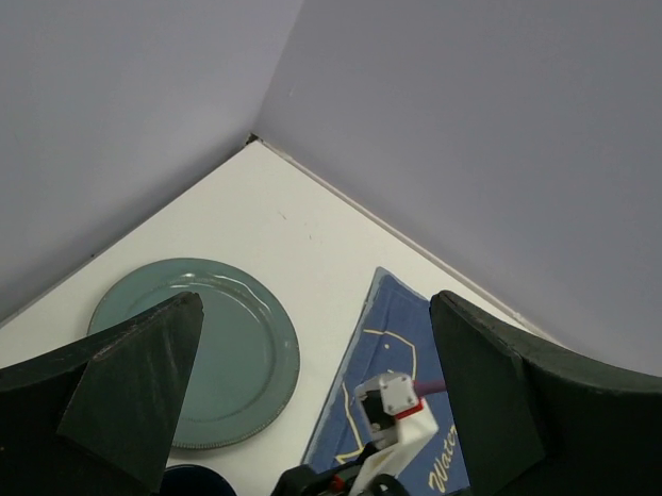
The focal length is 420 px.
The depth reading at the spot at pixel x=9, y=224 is 13.9 in.
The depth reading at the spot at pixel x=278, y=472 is 15.8 in.
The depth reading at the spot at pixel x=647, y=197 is 24.0 in.
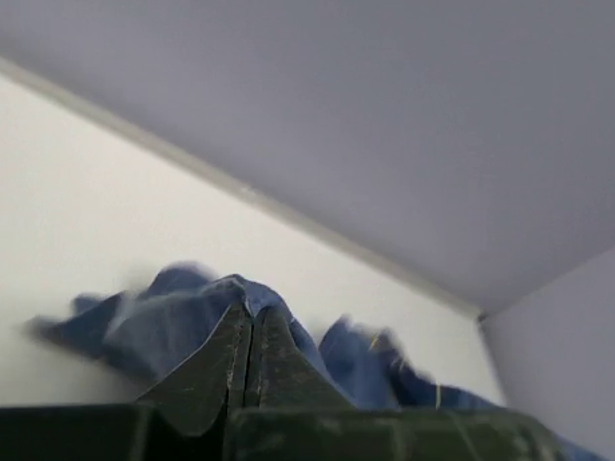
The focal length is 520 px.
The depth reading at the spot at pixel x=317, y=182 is 29.0 in.
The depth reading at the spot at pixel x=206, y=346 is 4.3 in.
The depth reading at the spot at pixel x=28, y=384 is 14.0 in.
